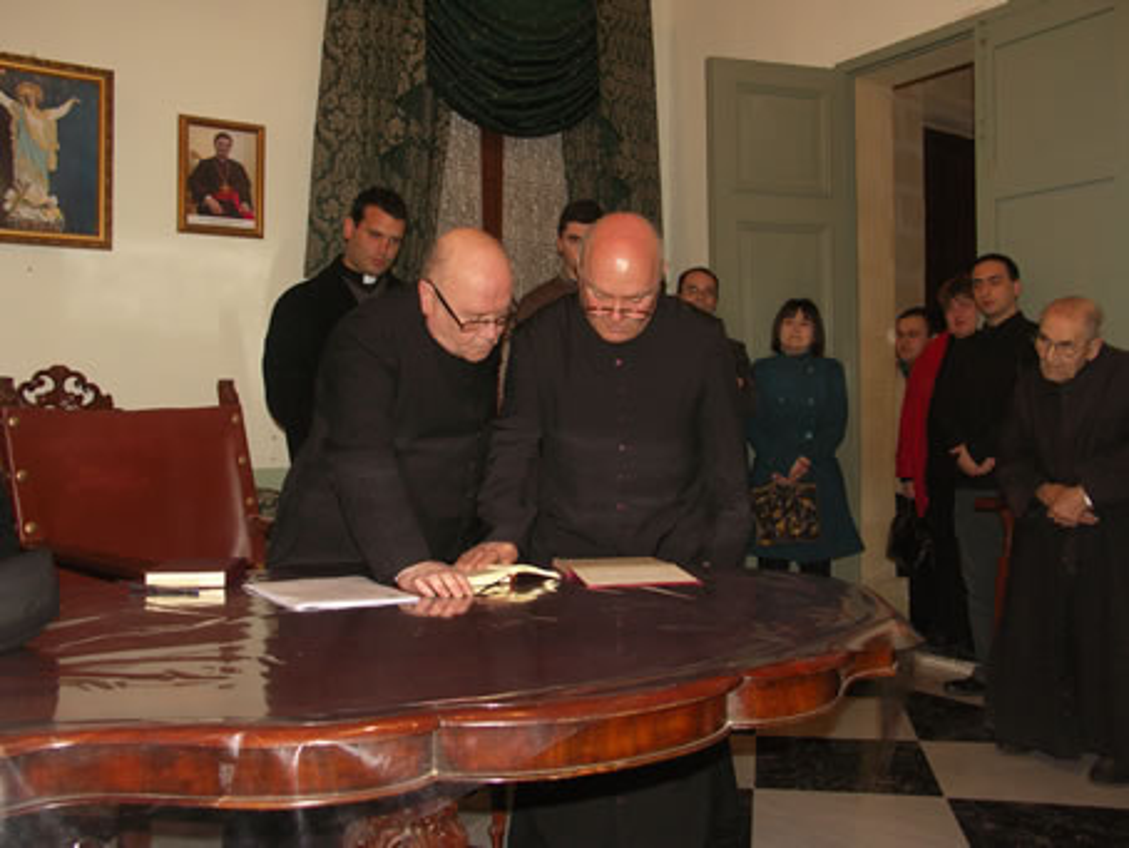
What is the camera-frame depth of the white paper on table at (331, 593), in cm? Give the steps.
Edges: (243, 586), (418, 601)
True span parallel to the image plane ≈ 29.0 cm
Span in pixels = √((418 − 243)² + (601 − 586)²) = 176 px
Focal length ≈ 1050 px
Distance from the camera = focal length × true span ÷ span in pixels = 1050 × 29.0 ÷ 176 = 173.0 cm
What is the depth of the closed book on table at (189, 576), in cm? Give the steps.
Edges: (142, 579), (246, 572)
True span parallel to the image plane ≈ 18.1 cm
Span in pixels = √((246 − 142)² + (579 − 572)²) = 104 px
Distance from the camera = focal length × true span ÷ span in pixels = 1050 × 18.1 ÷ 104 = 182.7 cm
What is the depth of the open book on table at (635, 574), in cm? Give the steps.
Edges: (561, 574), (688, 571)
True span parallel to the image plane ≈ 22.7 cm
Span in pixels = √((688 − 561)² + (574 − 571)²) = 127 px
Distance from the camera = focal length × true span ÷ span in pixels = 1050 × 22.7 ÷ 127 = 187.7 cm
